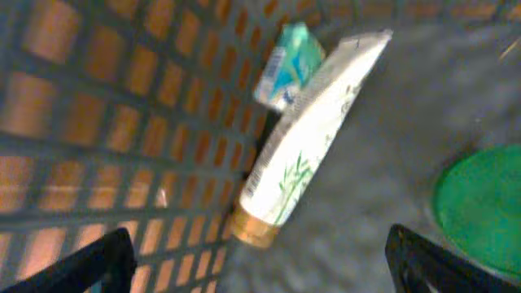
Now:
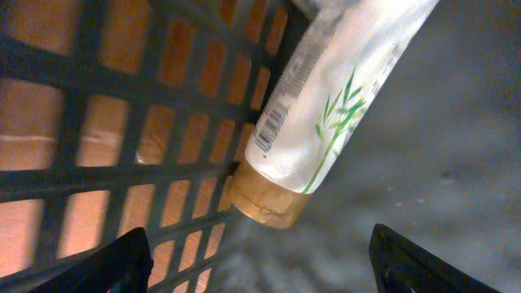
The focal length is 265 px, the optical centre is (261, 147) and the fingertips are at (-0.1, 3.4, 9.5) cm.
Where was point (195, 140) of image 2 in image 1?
[210, 192]
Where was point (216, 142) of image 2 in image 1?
[222, 193]
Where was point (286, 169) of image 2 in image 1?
[263, 210]
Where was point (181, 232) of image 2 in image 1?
[198, 248]
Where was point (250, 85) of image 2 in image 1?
[243, 158]
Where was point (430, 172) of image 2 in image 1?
[354, 213]
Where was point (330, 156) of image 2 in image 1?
[290, 202]
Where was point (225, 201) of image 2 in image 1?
[227, 231]
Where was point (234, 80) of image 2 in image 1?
[233, 157]
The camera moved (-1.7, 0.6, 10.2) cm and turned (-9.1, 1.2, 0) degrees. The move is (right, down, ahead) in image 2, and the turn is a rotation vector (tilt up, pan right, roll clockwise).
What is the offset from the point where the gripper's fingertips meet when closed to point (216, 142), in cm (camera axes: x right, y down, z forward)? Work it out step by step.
In image 1: (222, 193)
Lens distortion: small
Without the rotation = (222, 193) rotated by (9.1, -1.2, 0) degrees = (217, 151)
Shift in y = 151 - 142 = 9 px, too small to triangulate
Depth by eye ≈ 15.3 cm
Right of the camera = (x - centre x) × depth / focal length = (216 - 261) × 15.3 / 265 = -2.6 cm
Down from the camera = (y - centre y) × depth / focal length = (142 - 147) × 15.3 / 265 = -0.3 cm
Offset = (right, down, depth) - fingertips = (-2.6, -0.3, 15.3) - (-0.1, 3.4, 9.5) = (-2.5, -3.7, 5.8) cm
If I closed now, would that point be between the fingertips? no
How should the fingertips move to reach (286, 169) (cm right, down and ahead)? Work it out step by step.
In image 1: (263, 210)
Lens distortion: small
Without the rotation = (263, 210) rotated by (9.1, -1.2, 0) degrees = (257, 167)
Shift in x = 257 - 286 = -29 px
Pixels from centre = 257 - 261 = -4 px
Depth = (focal length × move right - pixels from centre × move ahead) / shift = (265 × (-1.7) - (-4) × 10.2) / (-29) = (-450.5 - (-40.8)) / (-29) = -409.7 / (-29) = 14.1 cm
Right of the camera = (x - centre x) × depth / focal length = (286 - 261) × 14.1 / 265 = 1.3 cm
Down from the camera = (y - centre y) × depth / focal length = (169 - 147) × 14.1 / 265 = 1.2 cm
Offset = (right, down, depth) - fingertips = (1.3, 1.2, 14.1) - (-0.1, 3.4, 9.5) = (1.4, -2.2, 4.6) cm
If I closed now, would that point be between the fingertips? no
